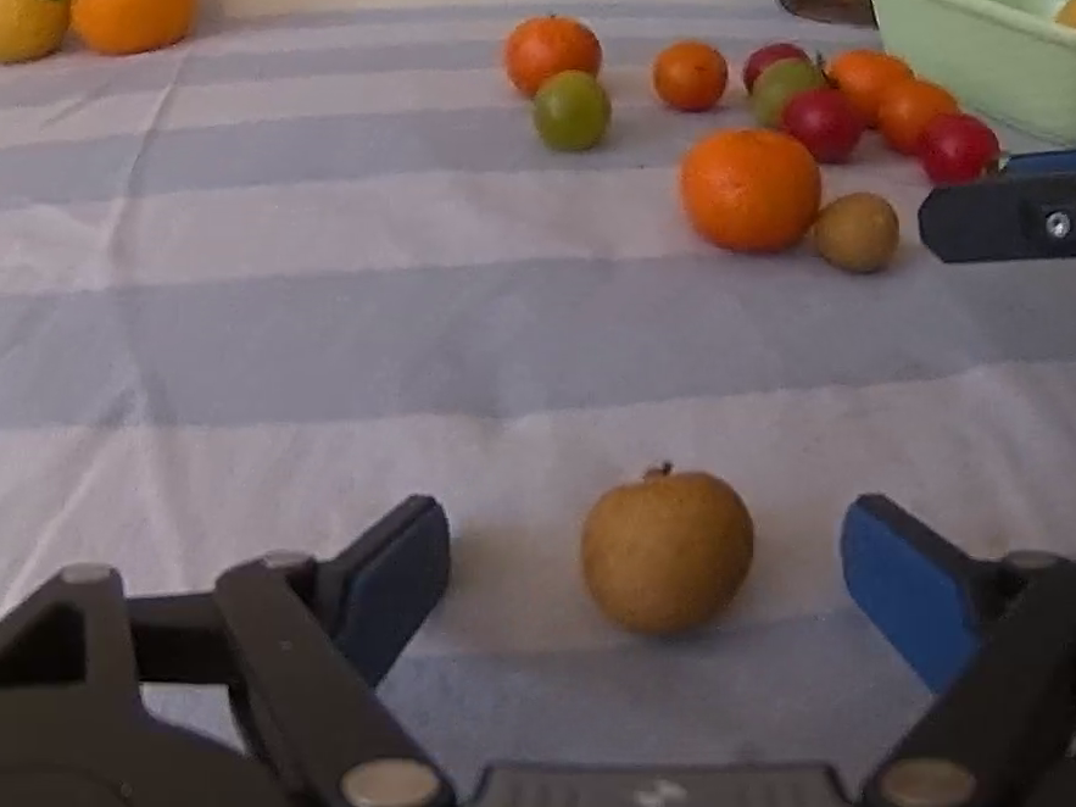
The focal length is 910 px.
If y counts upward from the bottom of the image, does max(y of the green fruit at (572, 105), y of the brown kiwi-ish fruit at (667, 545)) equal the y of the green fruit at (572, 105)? yes
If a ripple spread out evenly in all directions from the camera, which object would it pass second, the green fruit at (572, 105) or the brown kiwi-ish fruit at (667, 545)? the green fruit
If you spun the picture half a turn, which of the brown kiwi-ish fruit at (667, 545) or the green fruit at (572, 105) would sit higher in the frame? the brown kiwi-ish fruit
